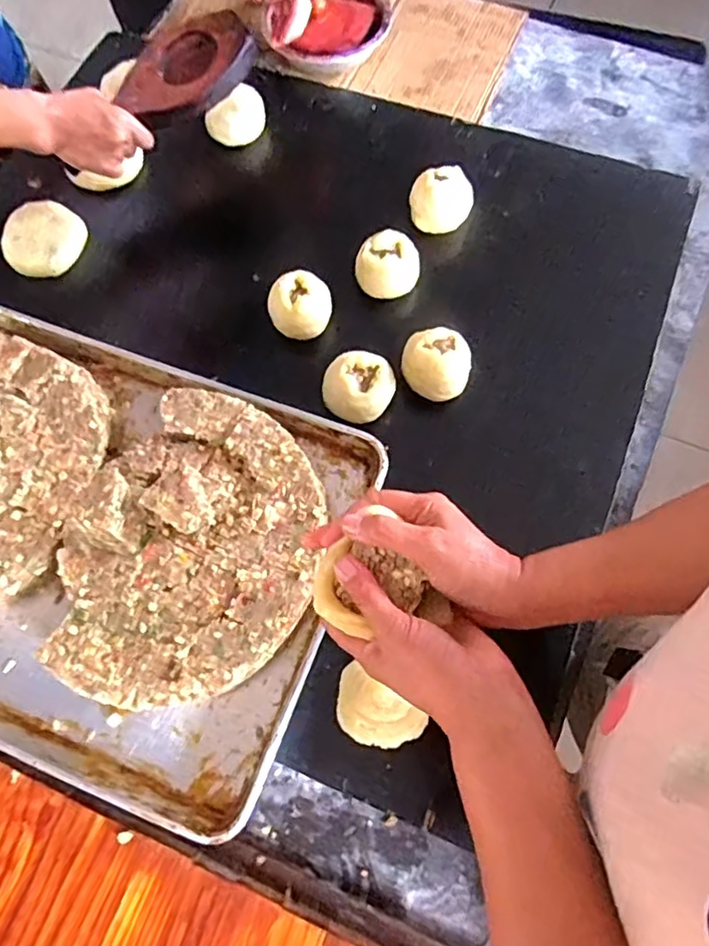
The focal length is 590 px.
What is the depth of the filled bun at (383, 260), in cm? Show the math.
Edges: (387, 228), (387, 300)
True size: about 8.8 cm
Apparent size = 300 - 228 = 72 px
Distance = focal length * true size / apparent size = 590 * 8.8 / 72 = 72.1 cm
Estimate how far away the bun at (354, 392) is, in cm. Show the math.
Edges: (321, 386), (396, 386)
True size: about 8.3 cm
Apparent size = 396 - 321 = 75 px
Distance = focal length * true size / apparent size = 590 * 8.3 / 75 = 65.3 cm
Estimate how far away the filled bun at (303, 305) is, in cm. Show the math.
Edges: (299, 269), (299, 341)
True size: about 8.4 cm
Apparent size = 341 - 269 = 72 px
Distance = focal length * true size / apparent size = 590 * 8.4 / 72 = 68.8 cm
